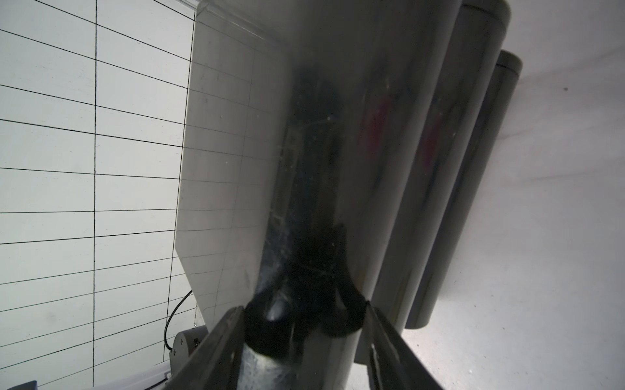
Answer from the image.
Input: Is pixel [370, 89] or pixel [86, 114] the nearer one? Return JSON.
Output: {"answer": "pixel [370, 89]"}
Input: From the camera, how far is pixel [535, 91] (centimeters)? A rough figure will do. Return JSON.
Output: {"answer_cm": 16}
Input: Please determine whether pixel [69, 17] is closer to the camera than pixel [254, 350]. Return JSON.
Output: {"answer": false}
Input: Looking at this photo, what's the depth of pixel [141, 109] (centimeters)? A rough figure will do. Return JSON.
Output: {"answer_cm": 49}
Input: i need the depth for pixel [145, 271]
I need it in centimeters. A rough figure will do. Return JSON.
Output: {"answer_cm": 59}
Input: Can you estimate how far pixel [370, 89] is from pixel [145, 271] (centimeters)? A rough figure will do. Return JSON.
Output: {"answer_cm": 73}
